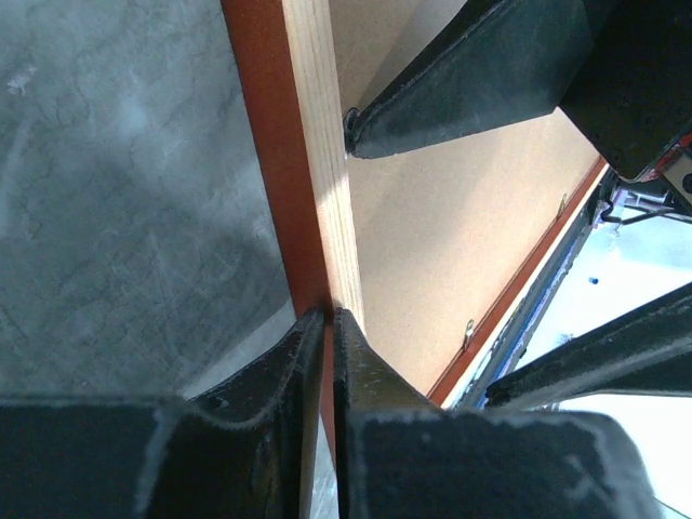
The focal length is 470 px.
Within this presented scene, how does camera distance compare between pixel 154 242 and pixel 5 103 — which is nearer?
pixel 5 103

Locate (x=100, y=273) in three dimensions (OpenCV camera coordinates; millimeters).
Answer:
(-53, 3, 100)

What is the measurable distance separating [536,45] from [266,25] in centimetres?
7.9

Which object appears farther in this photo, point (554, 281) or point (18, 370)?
point (554, 281)

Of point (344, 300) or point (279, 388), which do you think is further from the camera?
point (344, 300)

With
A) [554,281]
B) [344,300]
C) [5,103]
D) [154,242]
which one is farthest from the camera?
[554,281]

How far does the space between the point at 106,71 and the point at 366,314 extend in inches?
5.24

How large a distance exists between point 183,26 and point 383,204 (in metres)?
0.096

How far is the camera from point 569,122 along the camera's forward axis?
33.9 centimetres

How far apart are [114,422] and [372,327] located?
0.570ft

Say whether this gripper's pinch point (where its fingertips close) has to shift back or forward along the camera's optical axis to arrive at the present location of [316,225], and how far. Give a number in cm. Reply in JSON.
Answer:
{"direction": "back", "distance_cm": 2.3}

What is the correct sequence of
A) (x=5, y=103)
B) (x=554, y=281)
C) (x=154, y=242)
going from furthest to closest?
(x=554, y=281)
(x=154, y=242)
(x=5, y=103)

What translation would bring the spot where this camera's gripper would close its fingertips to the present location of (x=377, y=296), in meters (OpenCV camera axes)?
(0.020, -0.003, 0.048)

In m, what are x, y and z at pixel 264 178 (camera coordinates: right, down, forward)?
(-0.022, -0.022, 0.129)

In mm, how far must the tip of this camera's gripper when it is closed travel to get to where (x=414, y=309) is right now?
92

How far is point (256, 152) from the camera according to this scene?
0.124 meters

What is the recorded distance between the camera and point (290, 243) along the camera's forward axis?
139 mm

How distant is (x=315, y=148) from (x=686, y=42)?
101mm

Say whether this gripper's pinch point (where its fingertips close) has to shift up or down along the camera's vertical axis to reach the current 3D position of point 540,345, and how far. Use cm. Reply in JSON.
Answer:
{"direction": "down", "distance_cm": 10.0}

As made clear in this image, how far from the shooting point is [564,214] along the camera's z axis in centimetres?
41.6

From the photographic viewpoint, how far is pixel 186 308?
123 mm

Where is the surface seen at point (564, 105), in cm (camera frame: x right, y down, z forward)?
(7.5, -5.3, 15.9)

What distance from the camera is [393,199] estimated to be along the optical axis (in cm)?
17.9

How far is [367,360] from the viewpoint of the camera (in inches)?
3.87

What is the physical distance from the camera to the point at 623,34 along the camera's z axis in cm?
13.4

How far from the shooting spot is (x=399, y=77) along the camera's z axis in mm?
125

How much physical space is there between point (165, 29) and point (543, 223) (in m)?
0.344
